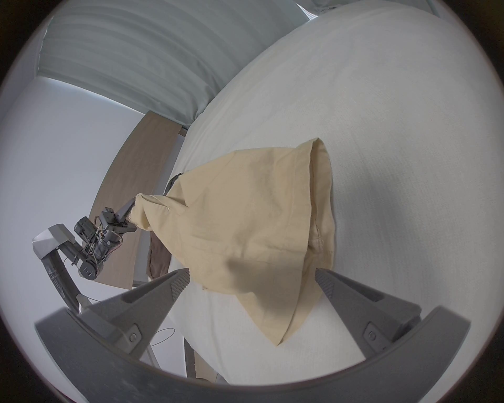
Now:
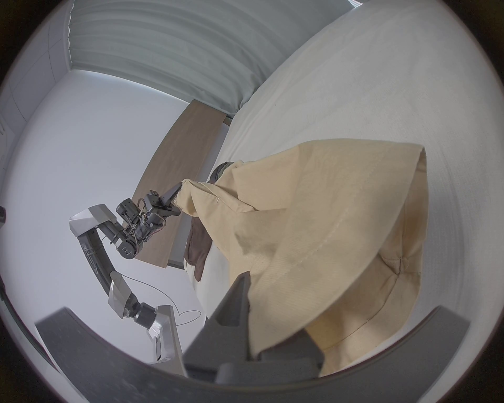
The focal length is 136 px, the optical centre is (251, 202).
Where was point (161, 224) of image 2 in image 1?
[118, 242]
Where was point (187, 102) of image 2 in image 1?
[143, 114]
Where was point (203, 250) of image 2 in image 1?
[163, 263]
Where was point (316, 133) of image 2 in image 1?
[251, 141]
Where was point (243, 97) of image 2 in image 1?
[198, 108]
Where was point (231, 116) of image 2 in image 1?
[186, 127]
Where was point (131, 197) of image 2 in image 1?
[88, 215]
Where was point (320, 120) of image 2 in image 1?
[255, 129]
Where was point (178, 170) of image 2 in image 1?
[134, 184]
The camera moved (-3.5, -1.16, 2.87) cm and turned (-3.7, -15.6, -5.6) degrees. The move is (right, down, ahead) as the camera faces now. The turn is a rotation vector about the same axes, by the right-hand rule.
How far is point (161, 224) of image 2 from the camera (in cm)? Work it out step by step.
Match in image 1: (118, 242)
Lens distortion: too large to triangulate
Depth ≈ 31.7 cm
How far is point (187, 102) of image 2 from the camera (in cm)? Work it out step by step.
Match in image 1: (143, 114)
Lens distortion: too large to triangulate
Depth ≈ 115.4 cm
